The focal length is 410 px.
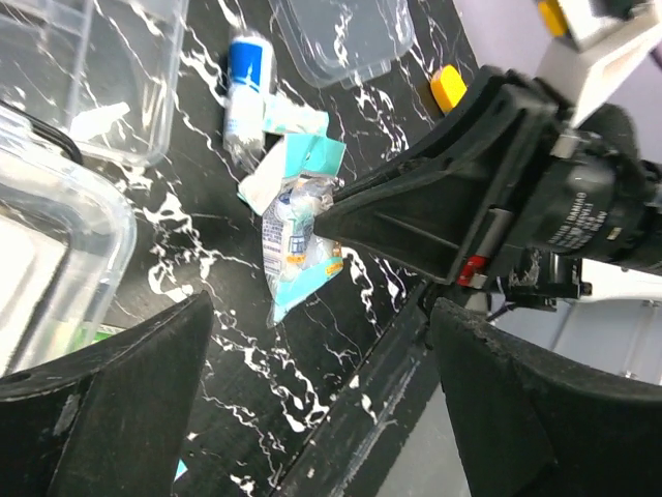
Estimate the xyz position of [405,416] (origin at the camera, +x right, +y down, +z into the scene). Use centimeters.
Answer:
(9.5, 19.1, 46.7)

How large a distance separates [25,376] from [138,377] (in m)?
0.022

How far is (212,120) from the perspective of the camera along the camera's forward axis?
325 millimetres

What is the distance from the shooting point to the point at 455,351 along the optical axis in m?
0.116

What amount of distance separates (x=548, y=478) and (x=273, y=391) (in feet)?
1.015

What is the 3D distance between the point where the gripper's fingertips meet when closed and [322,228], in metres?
0.082

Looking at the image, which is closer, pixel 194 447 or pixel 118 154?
pixel 118 154

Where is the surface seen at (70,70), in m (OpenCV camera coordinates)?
(-0.165, -0.118, 0.262)

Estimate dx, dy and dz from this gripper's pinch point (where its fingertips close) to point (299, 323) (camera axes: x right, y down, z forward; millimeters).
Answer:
(-20, 48, 226)

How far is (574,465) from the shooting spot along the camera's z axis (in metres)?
0.063

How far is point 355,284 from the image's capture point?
0.420 m

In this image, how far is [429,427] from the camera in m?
0.496

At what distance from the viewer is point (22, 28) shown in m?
0.246

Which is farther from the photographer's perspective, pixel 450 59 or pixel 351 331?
pixel 450 59

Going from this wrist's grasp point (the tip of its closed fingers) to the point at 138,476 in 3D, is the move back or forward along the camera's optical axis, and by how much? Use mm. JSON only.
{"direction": "back", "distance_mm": 59}

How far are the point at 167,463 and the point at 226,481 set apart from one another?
25.9 cm

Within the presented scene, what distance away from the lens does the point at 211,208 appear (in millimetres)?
323

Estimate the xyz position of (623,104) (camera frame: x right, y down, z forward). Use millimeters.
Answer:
(413, -203, 552)

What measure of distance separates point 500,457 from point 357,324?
1.101 ft

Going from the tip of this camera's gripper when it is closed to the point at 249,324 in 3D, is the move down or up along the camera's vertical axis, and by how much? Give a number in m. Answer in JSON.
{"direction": "down", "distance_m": 0.043}

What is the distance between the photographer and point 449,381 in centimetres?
12.2

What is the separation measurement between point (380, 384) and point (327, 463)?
98 millimetres

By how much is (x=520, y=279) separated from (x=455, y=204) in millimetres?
281

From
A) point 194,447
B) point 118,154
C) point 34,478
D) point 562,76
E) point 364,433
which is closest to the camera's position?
point 34,478

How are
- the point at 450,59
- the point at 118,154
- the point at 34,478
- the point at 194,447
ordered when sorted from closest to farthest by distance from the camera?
the point at 34,478 < the point at 118,154 < the point at 194,447 < the point at 450,59

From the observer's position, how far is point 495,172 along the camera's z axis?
181mm

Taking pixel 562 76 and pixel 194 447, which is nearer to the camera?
pixel 562 76
